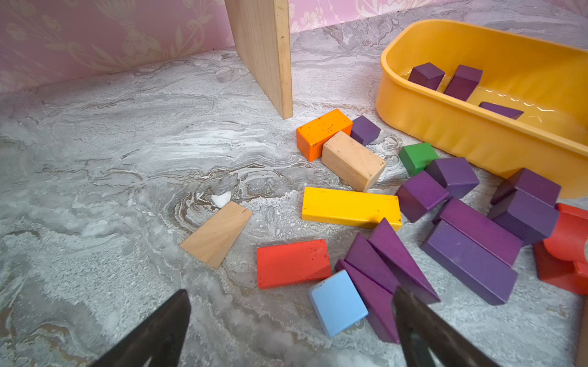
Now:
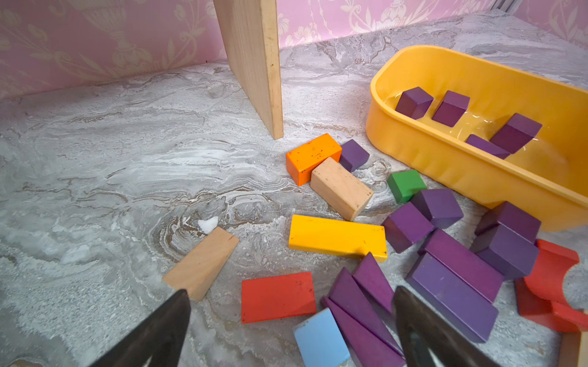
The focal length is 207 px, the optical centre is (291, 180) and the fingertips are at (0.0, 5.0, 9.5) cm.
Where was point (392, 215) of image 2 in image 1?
[406, 183]
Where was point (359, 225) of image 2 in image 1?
[372, 195]
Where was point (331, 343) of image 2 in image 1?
[348, 301]
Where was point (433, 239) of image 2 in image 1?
[448, 207]
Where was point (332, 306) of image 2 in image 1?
[348, 268]
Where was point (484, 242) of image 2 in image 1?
[501, 208]
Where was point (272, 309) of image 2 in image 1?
[288, 274]
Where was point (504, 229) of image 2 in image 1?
[522, 194]
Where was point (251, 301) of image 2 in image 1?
[267, 268]
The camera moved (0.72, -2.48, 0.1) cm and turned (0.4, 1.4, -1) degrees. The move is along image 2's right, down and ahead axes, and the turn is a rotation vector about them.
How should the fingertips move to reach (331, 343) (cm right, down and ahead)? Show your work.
Same point in image 1: (348, 301)
Lens distortion: small
Corrected for the turn = (348, 301) rotated by (-0.4, -1.4, 1) degrees = (341, 303)
Parallax in y = 303 - 343 = -40 px
Pixels from centre = 303 - 180 = 123 px
Depth = (focal length * move down - pixels from centre * move ahead) / parallax = (207 * (-2.48) - 123 * 0.1) / (-40) = (-513.36 - 12.3) / (-40) = -525.66 / (-40) = 13.1 cm
Right of the camera ~ 2.5 cm
Down from the camera ~ 9.7 cm
From the fingertips = (right, down, depth) - fingertips = (2.5, 9.7, 13.1) - (0.0, 5.0, 9.5) = (2.5, 4.7, 3.6) cm
Between the fingers? no
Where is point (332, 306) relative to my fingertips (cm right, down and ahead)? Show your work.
Same point in image 1: (348, 268)
Lens distortion: small
Corrected for the turn = (348, 268) rotated by (-0.4, -1.4, 1) degrees = (341, 270)
Parallax in y = 270 - 306 = -36 px
Pixels from centre = 270 - 180 = 90 px
Depth = (focal length * move down - pixels from centre * move ahead) / parallax = (207 * (-2.48) - 90 * 0.1) / (-36) = (-513.36 - 9) / (-36) = -522.36 / (-36) = 14.5 cm
Right of the camera ~ 2.9 cm
Down from the camera ~ 8.3 cm
From the fingertips = (right, down, depth) - fingertips = (2.9, 8.3, 14.5) - (0.0, 5.0, 9.5) = (2.9, 3.3, 5.0) cm
Between the fingers? no
